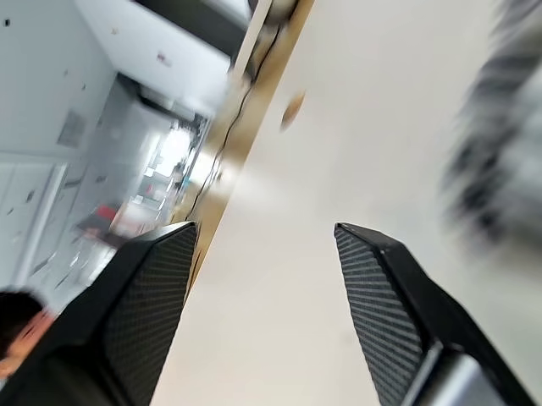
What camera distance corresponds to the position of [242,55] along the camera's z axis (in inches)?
22.86

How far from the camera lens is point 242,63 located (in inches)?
23.32

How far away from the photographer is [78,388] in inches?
1.95

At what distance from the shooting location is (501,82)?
92 millimetres

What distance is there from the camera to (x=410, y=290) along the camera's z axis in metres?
0.06

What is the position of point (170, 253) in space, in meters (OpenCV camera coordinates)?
(-0.031, 0.011, 0.078)

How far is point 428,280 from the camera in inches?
2.38

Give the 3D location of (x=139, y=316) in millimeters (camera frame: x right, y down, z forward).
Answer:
(-32, 24, 62)

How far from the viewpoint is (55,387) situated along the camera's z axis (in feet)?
0.15

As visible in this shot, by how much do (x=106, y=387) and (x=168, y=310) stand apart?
25 mm

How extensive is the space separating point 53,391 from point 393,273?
0.07m

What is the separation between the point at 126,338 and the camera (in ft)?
0.19

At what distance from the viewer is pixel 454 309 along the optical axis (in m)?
0.06

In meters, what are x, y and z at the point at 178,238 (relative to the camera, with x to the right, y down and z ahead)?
(-0.031, 0.007, 0.084)
